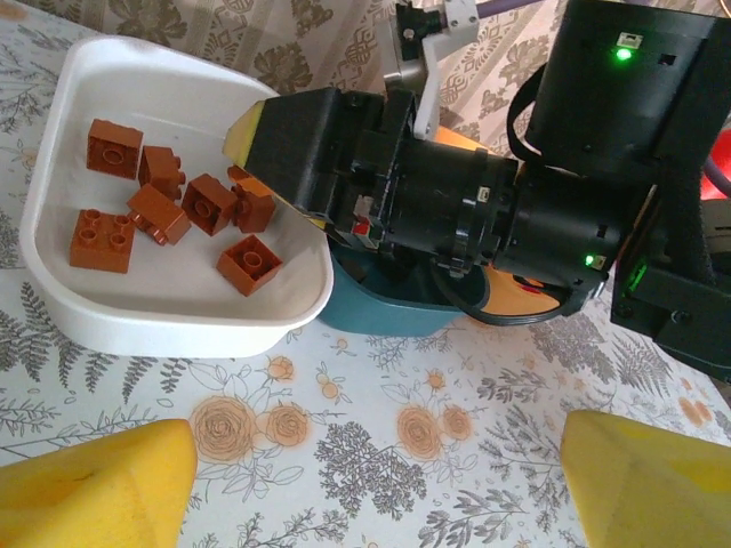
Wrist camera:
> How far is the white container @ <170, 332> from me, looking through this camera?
The white container @ <170, 332> sits about 22.6 centimeters away.
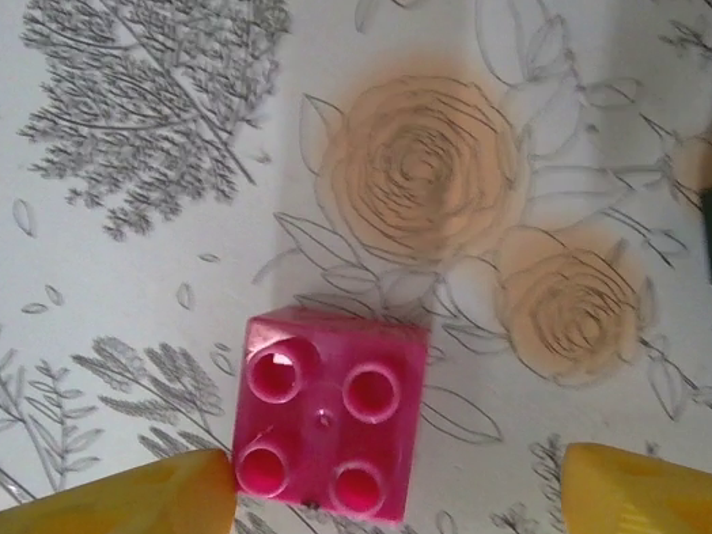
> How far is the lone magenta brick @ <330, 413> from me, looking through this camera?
The lone magenta brick @ <330, 413> sits about 9.3 centimeters away.
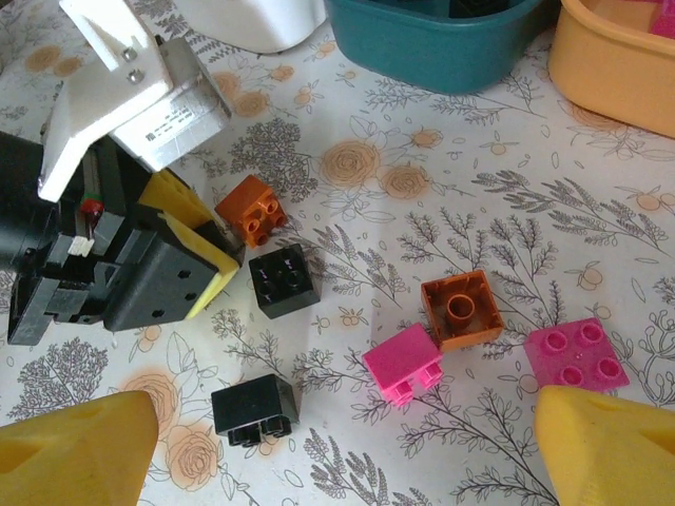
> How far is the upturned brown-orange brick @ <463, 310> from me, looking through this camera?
The upturned brown-orange brick @ <463, 310> sits about 20.6 centimeters away.
